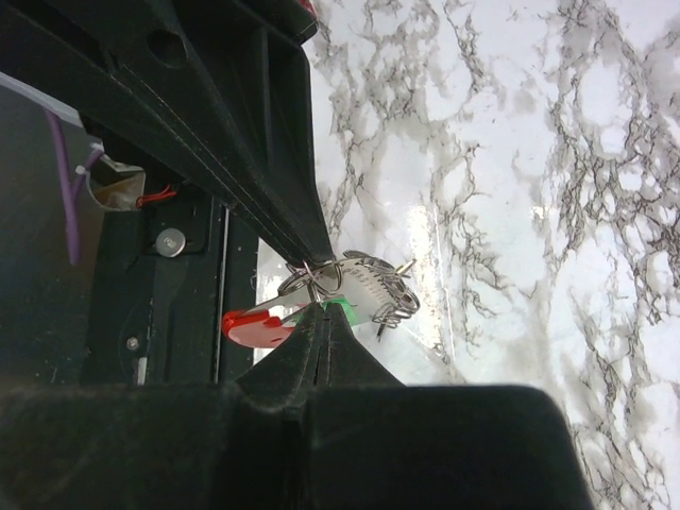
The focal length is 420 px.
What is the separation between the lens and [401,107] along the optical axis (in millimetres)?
437

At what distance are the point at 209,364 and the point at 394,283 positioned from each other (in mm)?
255

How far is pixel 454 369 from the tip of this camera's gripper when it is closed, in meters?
0.247

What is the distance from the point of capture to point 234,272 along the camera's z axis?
1.333ft

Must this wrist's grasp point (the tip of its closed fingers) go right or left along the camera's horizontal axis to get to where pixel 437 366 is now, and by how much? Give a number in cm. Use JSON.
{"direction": "right", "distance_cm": 8.8}

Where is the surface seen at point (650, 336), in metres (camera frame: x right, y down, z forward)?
(0.265, 0.068, 0.355)

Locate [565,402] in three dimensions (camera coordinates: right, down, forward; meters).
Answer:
(0.186, 0.121, 0.346)

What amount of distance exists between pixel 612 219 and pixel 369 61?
0.970ft

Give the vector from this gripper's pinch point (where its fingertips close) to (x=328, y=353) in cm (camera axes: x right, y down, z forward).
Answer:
(0.3, 0.3, -5.2)

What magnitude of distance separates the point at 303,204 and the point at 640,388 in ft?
1.155

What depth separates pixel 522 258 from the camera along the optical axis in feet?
1.254

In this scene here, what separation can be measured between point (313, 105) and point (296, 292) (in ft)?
1.097

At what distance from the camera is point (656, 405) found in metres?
0.340

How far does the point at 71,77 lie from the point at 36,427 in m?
0.104

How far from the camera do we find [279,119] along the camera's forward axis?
15.3cm

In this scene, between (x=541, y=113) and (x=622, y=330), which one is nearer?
(x=622, y=330)

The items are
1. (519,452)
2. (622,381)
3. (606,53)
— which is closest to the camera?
(519,452)

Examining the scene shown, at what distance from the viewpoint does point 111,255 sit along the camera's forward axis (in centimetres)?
41.4

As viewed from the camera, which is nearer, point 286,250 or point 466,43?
point 286,250

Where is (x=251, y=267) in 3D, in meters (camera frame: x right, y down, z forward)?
(-0.089, 0.010, 0.404)

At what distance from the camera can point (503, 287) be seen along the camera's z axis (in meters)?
0.377

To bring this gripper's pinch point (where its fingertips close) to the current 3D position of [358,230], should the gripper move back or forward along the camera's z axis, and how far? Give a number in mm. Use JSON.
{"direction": "forward", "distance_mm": 254}

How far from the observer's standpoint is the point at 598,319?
1.188ft

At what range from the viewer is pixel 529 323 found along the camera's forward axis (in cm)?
36.6

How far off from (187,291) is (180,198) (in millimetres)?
97

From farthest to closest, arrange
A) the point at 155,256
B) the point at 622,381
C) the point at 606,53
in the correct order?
the point at 606,53, the point at 155,256, the point at 622,381

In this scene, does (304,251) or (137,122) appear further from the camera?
(304,251)
